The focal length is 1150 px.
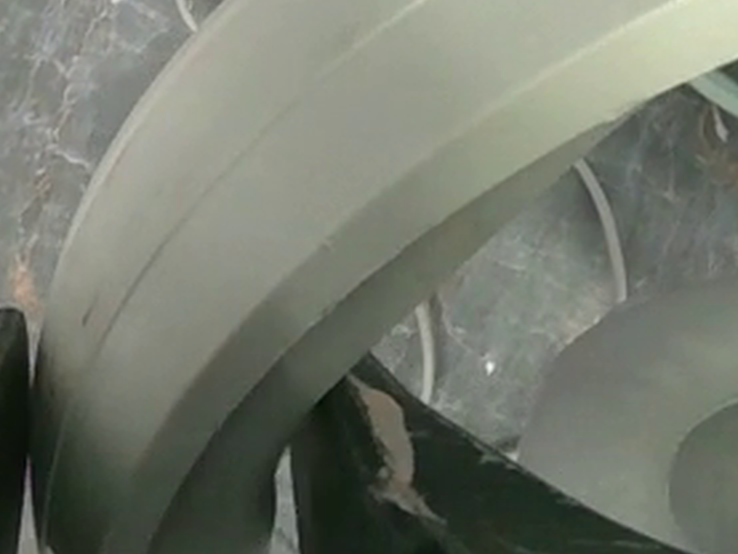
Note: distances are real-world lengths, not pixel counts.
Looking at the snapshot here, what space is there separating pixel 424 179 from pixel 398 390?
3.2cm

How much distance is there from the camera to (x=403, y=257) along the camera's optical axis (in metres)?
0.096

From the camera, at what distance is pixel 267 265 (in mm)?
93

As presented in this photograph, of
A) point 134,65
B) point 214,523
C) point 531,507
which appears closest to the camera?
point 531,507

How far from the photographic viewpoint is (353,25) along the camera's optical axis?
9.6 centimetres

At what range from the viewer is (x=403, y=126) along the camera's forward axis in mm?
90

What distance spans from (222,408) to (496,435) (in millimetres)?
335

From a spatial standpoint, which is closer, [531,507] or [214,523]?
[531,507]

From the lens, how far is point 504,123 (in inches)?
3.42

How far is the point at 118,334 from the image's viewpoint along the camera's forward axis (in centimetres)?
10.4

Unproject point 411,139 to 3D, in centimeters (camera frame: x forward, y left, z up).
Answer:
(8.9, -0.3, 1.1)

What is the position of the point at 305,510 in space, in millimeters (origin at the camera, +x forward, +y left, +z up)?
(121, 7, -24)

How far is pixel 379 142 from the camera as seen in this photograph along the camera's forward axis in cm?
9.0

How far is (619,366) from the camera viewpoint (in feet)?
0.739

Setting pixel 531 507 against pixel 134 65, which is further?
pixel 134 65

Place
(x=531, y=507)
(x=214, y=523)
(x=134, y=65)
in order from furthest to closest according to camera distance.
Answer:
1. (x=134, y=65)
2. (x=214, y=523)
3. (x=531, y=507)

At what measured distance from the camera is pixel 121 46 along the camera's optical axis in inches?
17.84

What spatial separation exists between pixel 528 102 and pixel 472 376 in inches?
13.57

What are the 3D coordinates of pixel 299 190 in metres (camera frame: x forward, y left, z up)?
(0.093, 0.006, 0.007)

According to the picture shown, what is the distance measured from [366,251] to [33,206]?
1.347 ft

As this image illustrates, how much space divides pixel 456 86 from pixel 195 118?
28 millimetres
